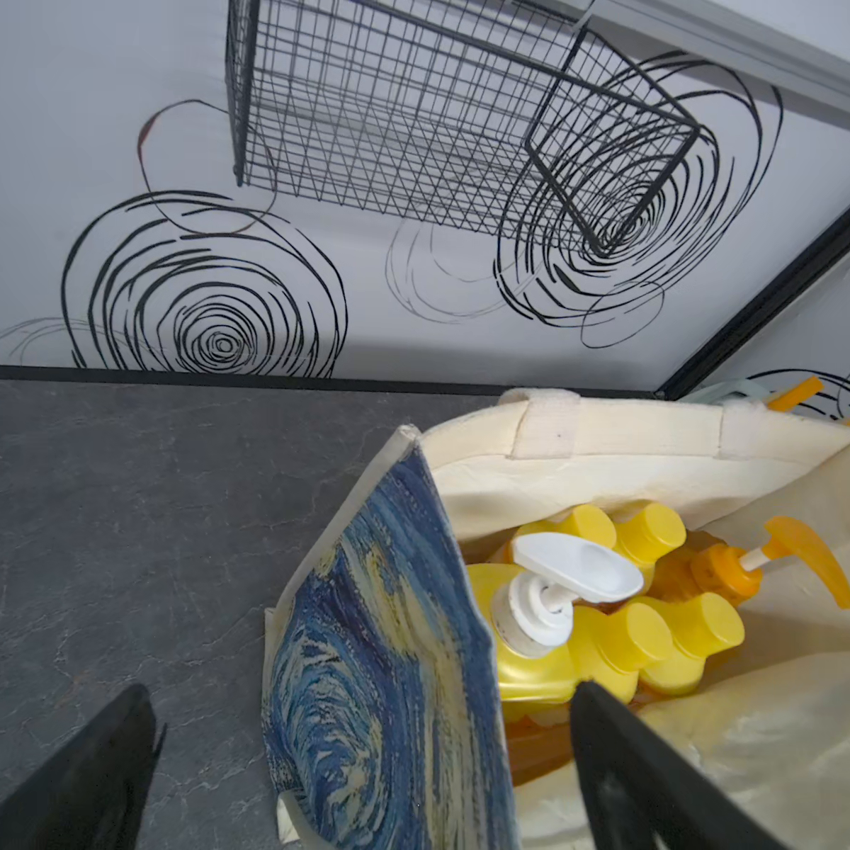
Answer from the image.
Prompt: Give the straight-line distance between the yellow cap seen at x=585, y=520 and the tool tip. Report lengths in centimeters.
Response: 22.3 centimeters

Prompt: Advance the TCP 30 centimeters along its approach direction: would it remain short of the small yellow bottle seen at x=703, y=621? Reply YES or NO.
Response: NO

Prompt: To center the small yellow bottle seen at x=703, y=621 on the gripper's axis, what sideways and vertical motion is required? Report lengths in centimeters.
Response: Right by 18.8 centimeters, down by 11.8 centimeters

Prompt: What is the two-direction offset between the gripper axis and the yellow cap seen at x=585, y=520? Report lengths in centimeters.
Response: Right by 13.0 centimeters, down by 8.1 centimeters

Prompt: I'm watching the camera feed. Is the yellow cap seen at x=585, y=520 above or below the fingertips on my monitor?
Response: Above

